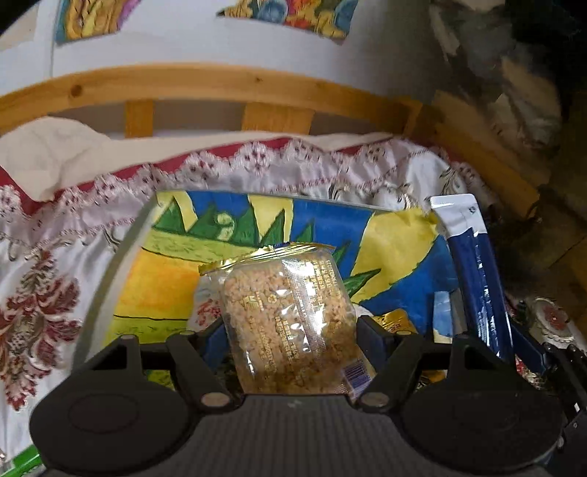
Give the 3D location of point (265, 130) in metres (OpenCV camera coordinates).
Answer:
(-0.051, -0.203, 0.410)

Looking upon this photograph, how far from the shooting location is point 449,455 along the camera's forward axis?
0.04 m

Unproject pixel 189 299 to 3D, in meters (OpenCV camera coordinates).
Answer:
(-0.104, 0.044, 0.249)

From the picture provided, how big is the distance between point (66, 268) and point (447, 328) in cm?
41.6

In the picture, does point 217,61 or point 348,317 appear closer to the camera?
point 348,317

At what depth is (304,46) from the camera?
0.38 meters

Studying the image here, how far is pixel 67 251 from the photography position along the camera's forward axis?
244 mm

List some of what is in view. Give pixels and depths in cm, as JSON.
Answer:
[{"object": "wooden headboard", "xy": [206, 84], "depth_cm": 33.2}, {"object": "packet", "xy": [473, 272], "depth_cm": 16.9}, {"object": "shallow tray", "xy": [110, 279], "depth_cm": 22.4}]

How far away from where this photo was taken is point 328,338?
0.460ft

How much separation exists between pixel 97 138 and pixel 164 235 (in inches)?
7.66

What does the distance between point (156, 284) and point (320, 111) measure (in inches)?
14.65

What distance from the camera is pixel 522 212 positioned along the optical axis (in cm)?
30.6

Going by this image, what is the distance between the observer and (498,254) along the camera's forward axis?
0.779 feet

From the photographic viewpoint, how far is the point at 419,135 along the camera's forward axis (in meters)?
0.48

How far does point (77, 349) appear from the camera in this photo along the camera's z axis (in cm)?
16.7

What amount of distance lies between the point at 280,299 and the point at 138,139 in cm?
33.0

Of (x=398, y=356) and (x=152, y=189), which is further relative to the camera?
(x=152, y=189)

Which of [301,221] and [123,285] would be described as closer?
[123,285]
